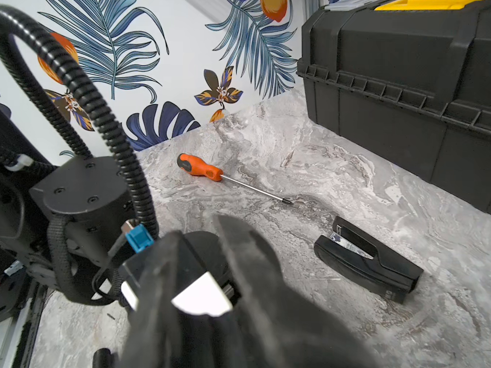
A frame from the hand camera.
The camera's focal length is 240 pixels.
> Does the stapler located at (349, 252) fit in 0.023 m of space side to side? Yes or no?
No.
